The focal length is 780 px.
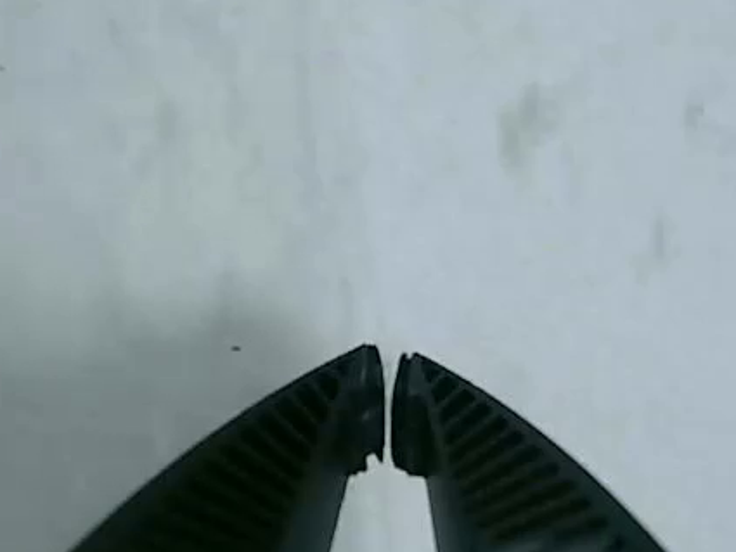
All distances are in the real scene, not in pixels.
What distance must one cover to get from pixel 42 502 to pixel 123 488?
14mm

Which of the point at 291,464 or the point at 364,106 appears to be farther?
the point at 364,106

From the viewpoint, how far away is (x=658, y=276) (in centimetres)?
19.6

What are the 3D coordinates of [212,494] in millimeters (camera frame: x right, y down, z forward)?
(-19, 26, 98)

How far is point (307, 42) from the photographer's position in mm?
172

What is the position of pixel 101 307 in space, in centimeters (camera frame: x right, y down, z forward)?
(-5.1, 0.6, 15.5)

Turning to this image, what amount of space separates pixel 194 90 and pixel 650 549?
123 millimetres

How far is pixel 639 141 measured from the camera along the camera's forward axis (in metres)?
0.20

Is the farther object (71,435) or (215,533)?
(71,435)

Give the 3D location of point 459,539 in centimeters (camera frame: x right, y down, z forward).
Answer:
(1.1, 3.1, 9.3)

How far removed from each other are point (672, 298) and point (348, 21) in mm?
107

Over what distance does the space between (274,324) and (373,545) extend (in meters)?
0.05

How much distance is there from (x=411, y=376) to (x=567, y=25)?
0.373 feet

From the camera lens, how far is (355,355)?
13.1 centimetres

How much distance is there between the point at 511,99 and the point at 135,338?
0.10 m

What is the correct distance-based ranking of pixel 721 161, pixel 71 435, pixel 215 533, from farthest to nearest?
1. pixel 721 161
2. pixel 71 435
3. pixel 215 533

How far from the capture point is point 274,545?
90 mm

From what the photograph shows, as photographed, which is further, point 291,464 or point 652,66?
point 652,66

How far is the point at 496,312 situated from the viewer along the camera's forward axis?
7.11 inches

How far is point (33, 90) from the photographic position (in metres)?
0.15

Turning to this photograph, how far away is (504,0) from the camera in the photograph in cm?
18.8

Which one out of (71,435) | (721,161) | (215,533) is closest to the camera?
(215,533)

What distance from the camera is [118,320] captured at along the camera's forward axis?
0.509 feet
